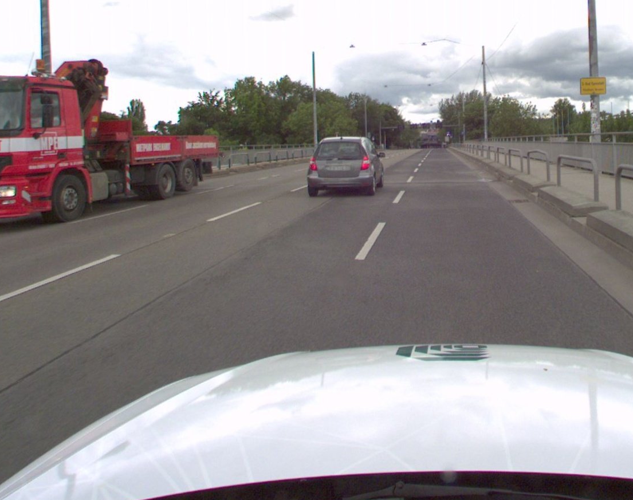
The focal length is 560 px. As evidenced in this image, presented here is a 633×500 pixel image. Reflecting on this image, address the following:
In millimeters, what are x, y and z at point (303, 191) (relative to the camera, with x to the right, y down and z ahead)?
(-271, -1655, 16137)

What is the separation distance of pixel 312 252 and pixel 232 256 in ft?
3.28

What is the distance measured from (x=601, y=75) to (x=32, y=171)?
651 inches

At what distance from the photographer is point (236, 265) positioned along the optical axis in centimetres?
709

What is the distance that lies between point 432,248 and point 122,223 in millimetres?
6495

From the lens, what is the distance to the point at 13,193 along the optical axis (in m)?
11.5

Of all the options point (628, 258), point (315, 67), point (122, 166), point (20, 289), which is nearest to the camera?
point (628, 258)

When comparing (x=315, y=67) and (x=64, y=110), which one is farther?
(x=315, y=67)

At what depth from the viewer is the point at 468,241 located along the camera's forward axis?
773 cm

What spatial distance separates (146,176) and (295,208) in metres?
5.99

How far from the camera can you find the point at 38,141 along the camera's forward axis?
39.0 feet

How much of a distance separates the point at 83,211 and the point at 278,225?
223 inches

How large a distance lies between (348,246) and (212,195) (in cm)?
944

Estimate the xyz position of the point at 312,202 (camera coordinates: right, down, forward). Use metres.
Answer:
(-0.01, -1.08, 13.15)

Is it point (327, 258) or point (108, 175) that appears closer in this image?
point (327, 258)

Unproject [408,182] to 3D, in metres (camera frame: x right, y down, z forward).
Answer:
(3.08, -2.15, 18.22)

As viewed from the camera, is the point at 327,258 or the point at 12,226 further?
the point at 12,226

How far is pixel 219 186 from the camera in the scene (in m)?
19.8

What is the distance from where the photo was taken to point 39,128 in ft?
38.9

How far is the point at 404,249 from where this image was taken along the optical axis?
7.44 m

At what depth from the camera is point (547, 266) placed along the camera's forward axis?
611cm

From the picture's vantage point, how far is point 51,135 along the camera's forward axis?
12.2 meters

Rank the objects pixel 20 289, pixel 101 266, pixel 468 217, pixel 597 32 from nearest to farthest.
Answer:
pixel 20 289, pixel 101 266, pixel 468 217, pixel 597 32
